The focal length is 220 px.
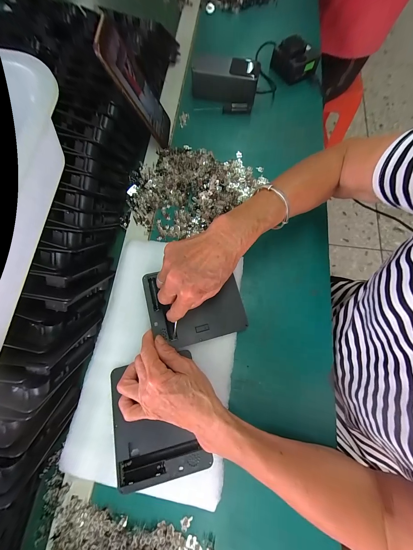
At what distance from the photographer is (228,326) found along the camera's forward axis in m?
0.314

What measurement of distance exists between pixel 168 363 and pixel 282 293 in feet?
0.690

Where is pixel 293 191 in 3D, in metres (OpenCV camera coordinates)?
(0.107, -0.103, 0.270)

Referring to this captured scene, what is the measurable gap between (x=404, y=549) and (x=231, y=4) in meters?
0.972

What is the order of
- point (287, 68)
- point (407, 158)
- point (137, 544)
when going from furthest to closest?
point (287, 68) > point (137, 544) > point (407, 158)

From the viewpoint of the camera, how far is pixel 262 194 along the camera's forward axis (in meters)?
0.276

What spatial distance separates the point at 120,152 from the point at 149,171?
5.4 centimetres

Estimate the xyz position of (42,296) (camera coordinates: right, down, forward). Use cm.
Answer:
(-19.4, 2.5, 25.8)

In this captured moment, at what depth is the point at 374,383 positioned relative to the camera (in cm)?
25.6

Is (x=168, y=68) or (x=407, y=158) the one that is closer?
(x=407, y=158)

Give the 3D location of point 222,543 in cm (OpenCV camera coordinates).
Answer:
(1.9, 31.8, 25.8)

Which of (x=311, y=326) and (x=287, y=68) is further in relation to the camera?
(x=287, y=68)

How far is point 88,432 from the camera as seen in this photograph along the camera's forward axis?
0.919ft

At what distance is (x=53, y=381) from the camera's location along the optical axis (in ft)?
0.828

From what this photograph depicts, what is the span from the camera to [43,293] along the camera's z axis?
0.856 ft

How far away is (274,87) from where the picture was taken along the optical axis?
46.1 cm

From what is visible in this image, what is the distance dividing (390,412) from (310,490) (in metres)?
0.114

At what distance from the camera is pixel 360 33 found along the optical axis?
28.45 inches

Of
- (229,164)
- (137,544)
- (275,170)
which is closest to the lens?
(137,544)

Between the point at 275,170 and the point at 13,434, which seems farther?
the point at 275,170

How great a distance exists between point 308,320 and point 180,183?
12.51 inches

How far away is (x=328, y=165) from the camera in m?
0.282

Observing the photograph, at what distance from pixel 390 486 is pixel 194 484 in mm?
219
